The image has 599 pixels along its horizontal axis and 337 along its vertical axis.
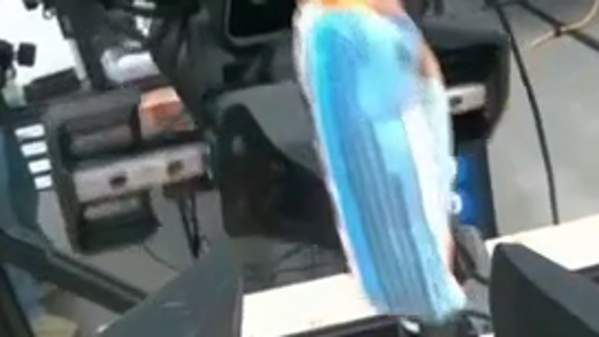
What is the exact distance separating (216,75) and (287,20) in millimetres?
34

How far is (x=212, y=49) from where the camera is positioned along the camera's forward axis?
27.5 cm

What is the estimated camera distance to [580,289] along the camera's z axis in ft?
0.286

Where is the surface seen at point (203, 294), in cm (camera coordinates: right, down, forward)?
(-1.2, 1.5, 8.8)

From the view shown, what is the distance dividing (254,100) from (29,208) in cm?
165.9

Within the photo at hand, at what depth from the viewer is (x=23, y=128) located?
1.718 m

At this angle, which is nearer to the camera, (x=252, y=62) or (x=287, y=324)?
(x=252, y=62)

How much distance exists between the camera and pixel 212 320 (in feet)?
0.273

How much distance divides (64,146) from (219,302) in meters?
0.170

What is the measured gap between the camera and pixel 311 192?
0.246 metres

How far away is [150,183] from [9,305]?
400mm

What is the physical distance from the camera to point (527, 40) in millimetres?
4078

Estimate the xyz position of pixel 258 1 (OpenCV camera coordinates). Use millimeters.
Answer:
(-15, -61, 262)

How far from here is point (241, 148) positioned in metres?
0.251

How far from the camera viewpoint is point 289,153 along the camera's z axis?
244 millimetres

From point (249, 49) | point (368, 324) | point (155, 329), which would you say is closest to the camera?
point (155, 329)

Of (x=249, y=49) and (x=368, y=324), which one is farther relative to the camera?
(x=368, y=324)
